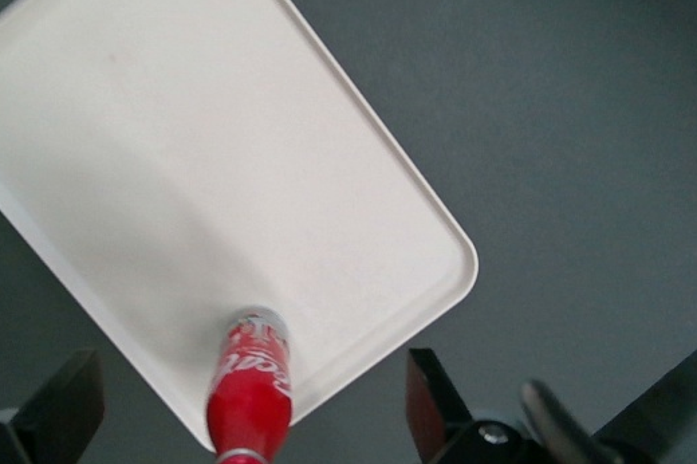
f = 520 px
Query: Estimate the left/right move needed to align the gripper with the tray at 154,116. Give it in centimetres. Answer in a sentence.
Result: Compared with the fingertips, the tray at 154,116 sits off to the side by 8.2 centimetres left.
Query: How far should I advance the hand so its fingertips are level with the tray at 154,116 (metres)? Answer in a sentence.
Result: The along-axis distance from the fingertips to the tray at 154,116 works out to 0.228 metres.
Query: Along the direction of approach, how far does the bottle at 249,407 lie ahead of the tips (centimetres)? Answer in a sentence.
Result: Projected onto the approach axis, the distance from the fingertips to the bottle at 249,407 comes to 9.3 centimetres.
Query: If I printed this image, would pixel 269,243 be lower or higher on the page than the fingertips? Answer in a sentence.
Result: Pixel 269,243 is higher in the image.
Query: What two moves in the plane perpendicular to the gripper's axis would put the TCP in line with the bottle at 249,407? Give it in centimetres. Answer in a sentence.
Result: Aligning the claw with the bottle at 249,407 in the end effector's frame takes 0.6 centimetres left and 7.2 centimetres down.
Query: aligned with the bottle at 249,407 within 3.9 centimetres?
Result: No
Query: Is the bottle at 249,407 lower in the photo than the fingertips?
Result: Yes.
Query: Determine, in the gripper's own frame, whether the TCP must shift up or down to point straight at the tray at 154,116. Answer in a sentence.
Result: In gripper coordinates, the vertical direction toward the tray at 154,116 is up.
